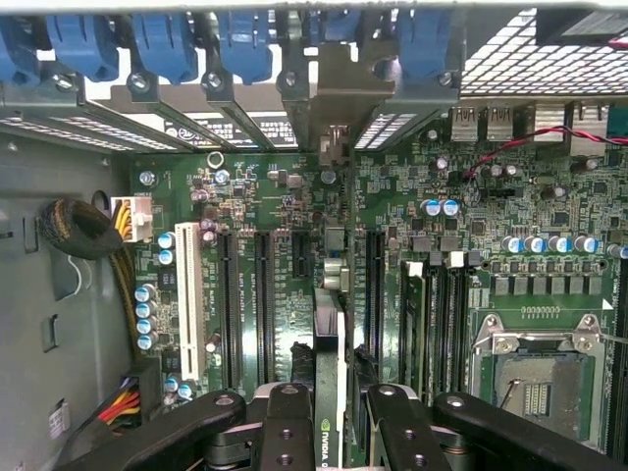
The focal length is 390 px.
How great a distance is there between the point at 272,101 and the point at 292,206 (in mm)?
104

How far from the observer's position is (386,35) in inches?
3.78

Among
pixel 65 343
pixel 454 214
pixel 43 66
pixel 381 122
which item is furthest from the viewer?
pixel 454 214

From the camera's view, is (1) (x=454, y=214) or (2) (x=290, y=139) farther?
(1) (x=454, y=214)

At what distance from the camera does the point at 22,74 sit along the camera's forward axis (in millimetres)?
97

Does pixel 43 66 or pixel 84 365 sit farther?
pixel 84 365

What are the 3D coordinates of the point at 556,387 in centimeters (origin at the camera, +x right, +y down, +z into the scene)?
(14.1, 8.5, 22.1)

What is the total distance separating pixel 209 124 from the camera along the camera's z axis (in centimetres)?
14.2

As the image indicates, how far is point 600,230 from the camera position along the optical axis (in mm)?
213

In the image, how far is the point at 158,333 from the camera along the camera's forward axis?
0.22 meters

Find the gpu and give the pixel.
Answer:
(333, 325)

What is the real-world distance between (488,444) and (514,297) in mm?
147

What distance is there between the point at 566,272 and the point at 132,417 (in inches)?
9.79

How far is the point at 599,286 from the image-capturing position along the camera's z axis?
8.23 inches

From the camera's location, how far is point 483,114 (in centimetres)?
19.3

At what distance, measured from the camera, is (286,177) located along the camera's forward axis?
0.21 metres

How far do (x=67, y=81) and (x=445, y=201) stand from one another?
173mm

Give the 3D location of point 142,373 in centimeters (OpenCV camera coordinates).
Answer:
(-9.1, 7.1, 20.5)

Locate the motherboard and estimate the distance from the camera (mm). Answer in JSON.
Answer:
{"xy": [295, 187], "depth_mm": 212}
